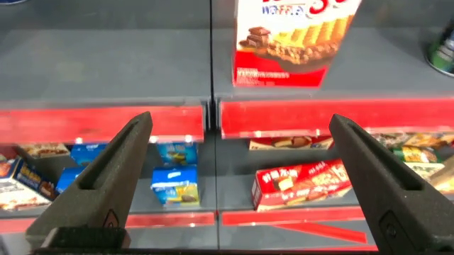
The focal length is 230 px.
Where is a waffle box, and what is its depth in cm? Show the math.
Position in the image: (292, 30)
Edge pixels: (235, 42), (340, 44)
Size in the image = sqrt((340 - 235)^2 + (44 - 42)^2) = 105 px
Physical size ≈ 9.6 cm
Distance = focal length * physical size / size in the image = 230 * 9.6 / 105 = 21.0 cm
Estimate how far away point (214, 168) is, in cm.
61.8
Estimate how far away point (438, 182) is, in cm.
53.9
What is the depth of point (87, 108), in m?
0.249
